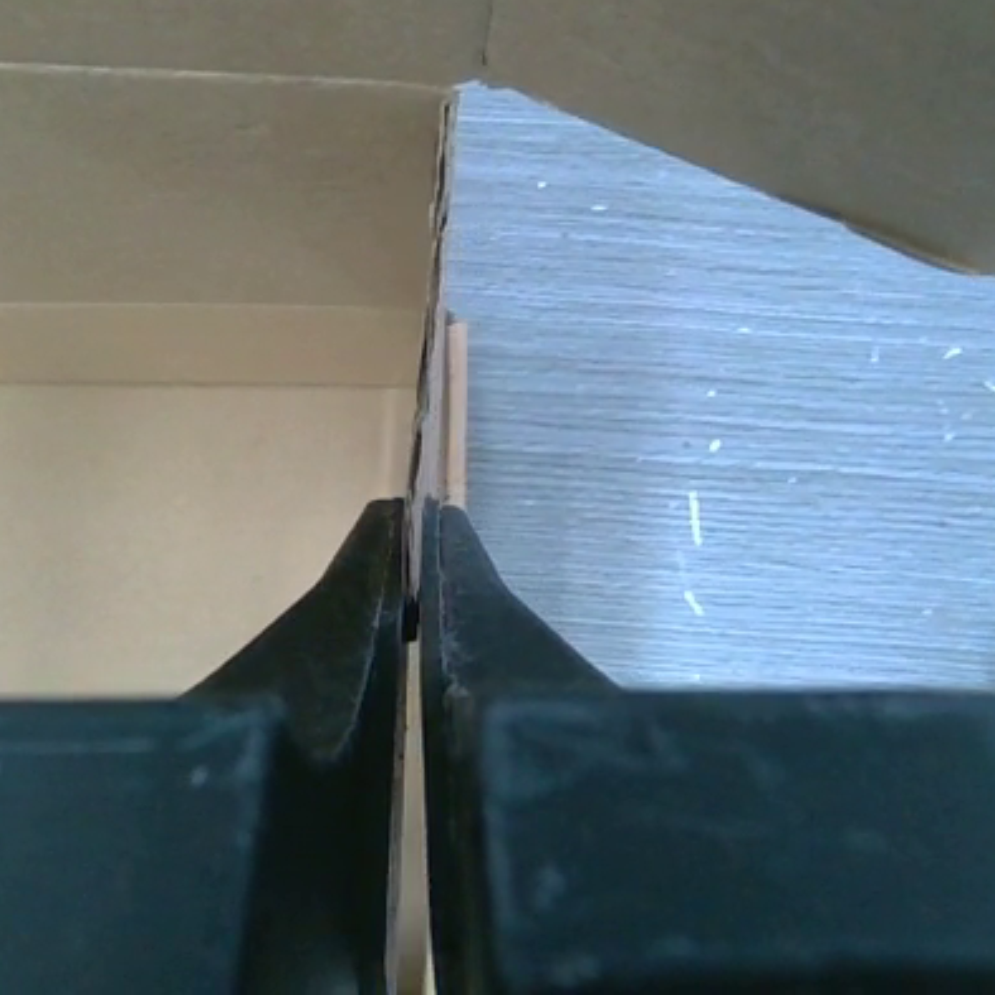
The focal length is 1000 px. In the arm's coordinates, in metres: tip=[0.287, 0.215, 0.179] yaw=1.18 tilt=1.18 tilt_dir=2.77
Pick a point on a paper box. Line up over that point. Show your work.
Paper box: pixel (41, 97)
Spot straight below the gripper: (438, 620)
Offset right in the image ≈ -0.058 m
Offset up in the image ≈ 0.065 m
Image right, in the arm's axes = (cos(yaw), sin(yaw)) = (cos(1.18), sin(1.18)) = (0.381, 0.925)
Image up, in the arm's axes = (-sin(yaw), cos(yaw)) = (-0.925, 0.381)
Move = offset right × image right + offset up × image up = -0.058 × (0.381, 0.925) + 0.065 × (-0.925, 0.381) = (-0.082, -0.029) m
New position = tip + move = (0.287, 0.215) + (-0.082, -0.029) = (0.205, 0.186) m
Length of the move = √((-0.082)² + (-0.029)²) = 0.087 m
Lined up before moving (within 0.02 m)? 0.087 ≥ 0.02, so no
